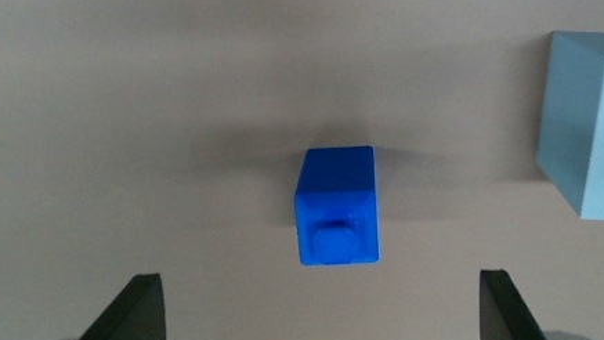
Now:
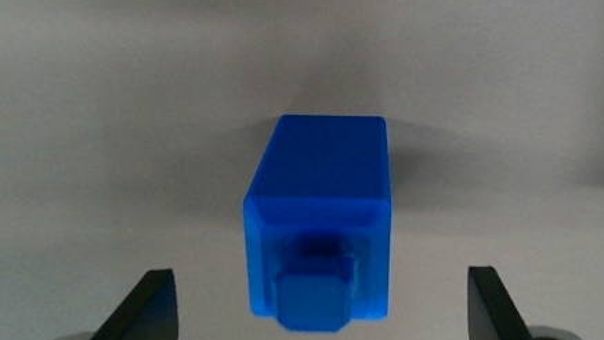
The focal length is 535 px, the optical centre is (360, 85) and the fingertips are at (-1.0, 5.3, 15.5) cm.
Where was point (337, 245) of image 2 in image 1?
[347, 218]
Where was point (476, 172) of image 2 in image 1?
[431, 175]
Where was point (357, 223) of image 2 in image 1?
[358, 203]
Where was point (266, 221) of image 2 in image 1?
[307, 207]
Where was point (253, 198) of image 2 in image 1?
[299, 194]
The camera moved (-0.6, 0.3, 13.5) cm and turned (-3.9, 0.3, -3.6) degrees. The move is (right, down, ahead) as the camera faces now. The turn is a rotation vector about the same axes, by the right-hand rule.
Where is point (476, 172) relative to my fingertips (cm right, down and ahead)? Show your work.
Match in image 1: (431, 175)
Lens distortion: small
Corrected for the turn = (431, 175) rotated by (3.9, -0.3, 3.6) degrees = (423, 142)
Disparity in x = 423 - 476 = -53 px
Pixels from centre = 423 - 360 = 63 px
Depth = (focal length * move right - pixels from centre * move ahead) / disparity = (535 * (-0.6) - 63 * 13.5) / (-53) = (-321 - 850.5) / (-53) = -1171.5 / (-53) = 22.1 cm
Right of the camera = (x - centre x) * depth / focal length = (476 - 360) * 22.1 / 535 = 4.8 cm
Down from the camera = (y - centre y) * depth / focal length = (172 - 85) * 22.1 / 535 = 3.6 cm
From the fingertips = (right, down, depth) - fingertips = (4.8, 3.6, 22.1) - (-1.0, 5.3, 15.5) = (5.8, -1.7, 6.6) cm
Between the fingers? no
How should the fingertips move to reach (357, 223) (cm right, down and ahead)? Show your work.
Match in image 1: (358, 203)
Lens distortion: small
Corrected for the turn = (358, 203) rotated by (3.9, -0.3, 3.6) degrees = (349, 165)
Disparity in y = 165 - 223 = -58 px
Pixels from centre = 165 - 85 = 80 px
Depth = (focal length * move down - pixels from centre * move ahead) / disparity = (535 * 0.3 - 80 * 13.5) / (-58) = (160.5 - 1080) / (-58) = -919.5 / (-58) = 15.9 cm
Right of the camera = (x - centre x) * depth / focal length = (357 - 360) * 15.9 / 535 = -0.1 cm
Down from the camera = (y - centre y) * depth / focal length = (223 - 85) * 15.9 / 535 = 4.1 cm
From the fingertips = (right, down, depth) - fingertips = (-0.1, 4.1, 15.9) - (-1.0, 5.3, 15.5) = (0.9, -1.2, 0.4) cm
Between the fingers? maybe
